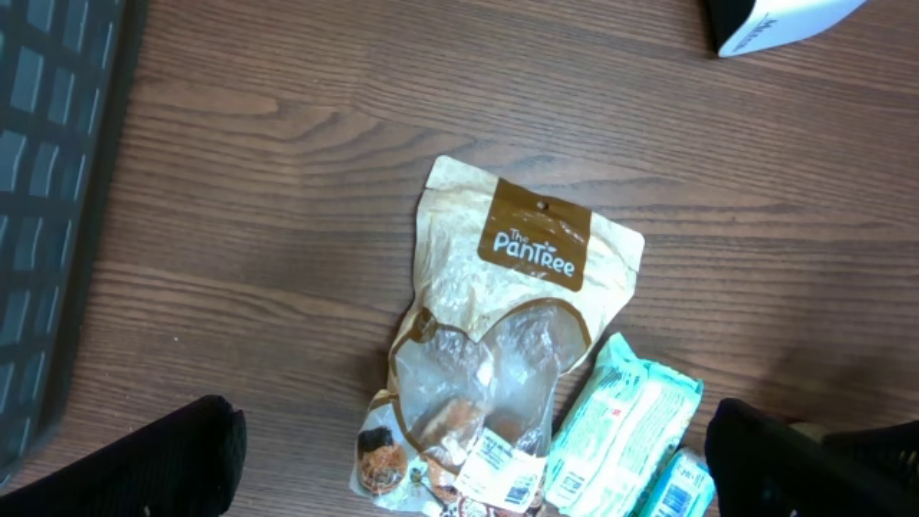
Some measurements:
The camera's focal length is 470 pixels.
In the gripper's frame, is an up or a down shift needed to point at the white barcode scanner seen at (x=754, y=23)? up
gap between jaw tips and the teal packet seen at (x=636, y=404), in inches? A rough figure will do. 10 inches
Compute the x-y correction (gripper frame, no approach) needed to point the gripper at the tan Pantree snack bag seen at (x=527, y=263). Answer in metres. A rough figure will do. 0.04 metres to the right / 0.06 metres down
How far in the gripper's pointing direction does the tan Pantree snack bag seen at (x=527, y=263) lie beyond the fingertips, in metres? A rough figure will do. 0.18 metres
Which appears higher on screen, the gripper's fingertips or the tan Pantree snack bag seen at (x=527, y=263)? the tan Pantree snack bag seen at (x=527, y=263)
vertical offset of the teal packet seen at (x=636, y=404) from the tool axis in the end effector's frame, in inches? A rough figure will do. 6 inches down
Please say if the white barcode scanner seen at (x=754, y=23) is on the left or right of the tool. right
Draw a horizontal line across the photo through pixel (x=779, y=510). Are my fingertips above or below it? above
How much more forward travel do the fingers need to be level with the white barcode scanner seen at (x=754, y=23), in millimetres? 252 millimetres
